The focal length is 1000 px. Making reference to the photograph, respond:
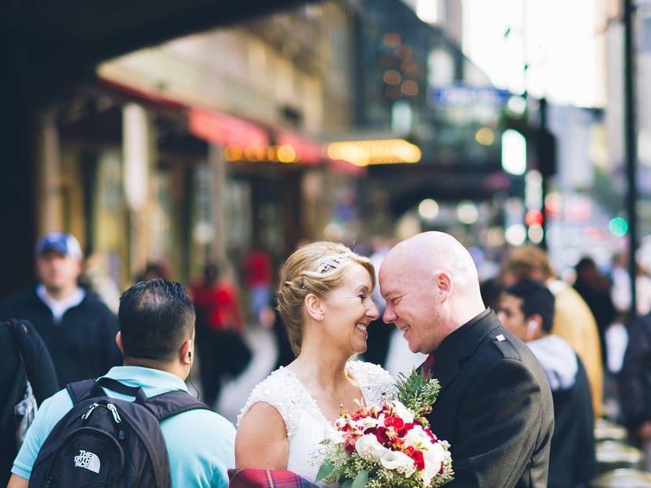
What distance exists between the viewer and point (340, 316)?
355 cm

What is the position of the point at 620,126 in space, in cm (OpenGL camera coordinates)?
(1484, 590, -5017)

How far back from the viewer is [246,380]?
16072mm

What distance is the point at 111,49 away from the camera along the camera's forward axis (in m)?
12.1

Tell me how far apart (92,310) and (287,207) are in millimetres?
27610

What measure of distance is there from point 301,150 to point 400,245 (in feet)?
58.3

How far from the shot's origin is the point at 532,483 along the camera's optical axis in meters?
3.26

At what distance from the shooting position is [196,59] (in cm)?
2229

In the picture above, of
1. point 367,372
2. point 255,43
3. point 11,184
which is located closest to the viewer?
point 367,372

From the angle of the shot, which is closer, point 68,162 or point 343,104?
point 68,162

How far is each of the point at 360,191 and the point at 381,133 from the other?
108 feet

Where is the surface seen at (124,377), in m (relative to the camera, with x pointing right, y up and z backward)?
(-0.69, -0.46, -3.42)

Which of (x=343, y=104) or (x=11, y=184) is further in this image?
(x=343, y=104)

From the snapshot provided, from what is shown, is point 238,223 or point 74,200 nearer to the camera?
point 74,200

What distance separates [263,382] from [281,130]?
56.0 feet

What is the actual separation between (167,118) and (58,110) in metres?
5.81

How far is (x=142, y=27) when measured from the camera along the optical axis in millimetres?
12040

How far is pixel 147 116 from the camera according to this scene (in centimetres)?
1791

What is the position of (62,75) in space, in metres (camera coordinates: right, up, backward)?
(-3.15, 2.02, -11.96)

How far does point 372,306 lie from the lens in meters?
3.58

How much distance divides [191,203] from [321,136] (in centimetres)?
694

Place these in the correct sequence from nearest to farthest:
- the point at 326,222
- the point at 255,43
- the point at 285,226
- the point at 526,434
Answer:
the point at 526,434
the point at 255,43
the point at 285,226
the point at 326,222

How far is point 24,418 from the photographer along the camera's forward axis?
4044 millimetres
